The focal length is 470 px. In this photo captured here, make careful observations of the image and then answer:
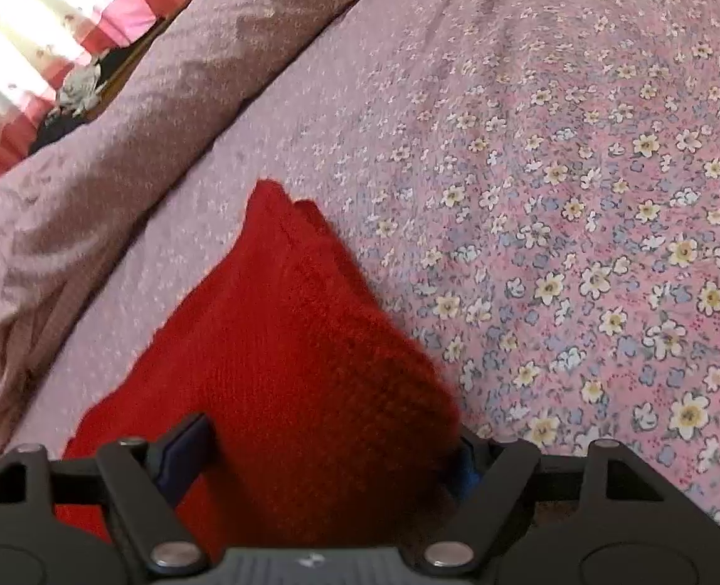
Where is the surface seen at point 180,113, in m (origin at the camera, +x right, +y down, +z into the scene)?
(-0.241, -0.250, 0.576)

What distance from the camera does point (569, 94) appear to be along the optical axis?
0.633ft

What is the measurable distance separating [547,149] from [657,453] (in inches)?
5.23

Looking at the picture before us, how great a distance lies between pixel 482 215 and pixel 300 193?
163 mm

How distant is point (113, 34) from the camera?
2047 mm

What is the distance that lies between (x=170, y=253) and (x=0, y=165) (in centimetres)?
243.5

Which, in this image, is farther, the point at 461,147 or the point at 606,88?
the point at 461,147

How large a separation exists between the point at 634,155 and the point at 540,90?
7.5 cm

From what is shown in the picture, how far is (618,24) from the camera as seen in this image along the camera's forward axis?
19.3 centimetres

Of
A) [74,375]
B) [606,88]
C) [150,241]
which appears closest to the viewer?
[606,88]

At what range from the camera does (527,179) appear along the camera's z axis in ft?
0.599

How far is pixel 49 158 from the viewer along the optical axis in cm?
100.9

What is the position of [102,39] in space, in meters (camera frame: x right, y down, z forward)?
(-1.408, -1.464, 2.066)

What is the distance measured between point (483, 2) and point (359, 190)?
190mm

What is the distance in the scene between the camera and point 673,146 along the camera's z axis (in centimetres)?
14.1

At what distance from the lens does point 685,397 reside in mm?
101

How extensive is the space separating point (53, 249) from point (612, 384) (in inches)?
27.24

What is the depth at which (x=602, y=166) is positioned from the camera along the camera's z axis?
0.161 metres

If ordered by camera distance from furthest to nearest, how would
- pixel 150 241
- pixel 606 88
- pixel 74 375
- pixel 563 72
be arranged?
pixel 150 241, pixel 74 375, pixel 563 72, pixel 606 88

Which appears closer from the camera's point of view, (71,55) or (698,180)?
(698,180)

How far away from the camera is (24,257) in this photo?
0.558 m

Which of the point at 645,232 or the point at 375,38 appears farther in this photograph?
the point at 375,38

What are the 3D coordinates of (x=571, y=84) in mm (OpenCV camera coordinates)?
(105, -101, 196)
